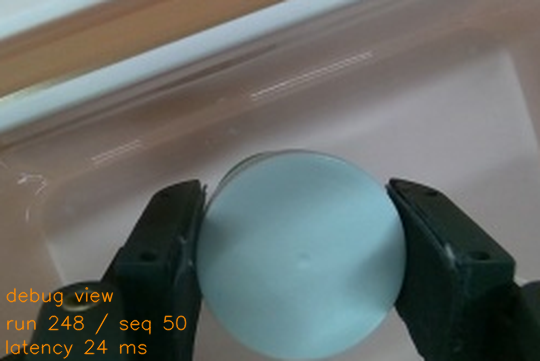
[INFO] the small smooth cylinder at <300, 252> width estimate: 4 cm.
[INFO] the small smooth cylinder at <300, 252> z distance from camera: 8 cm.
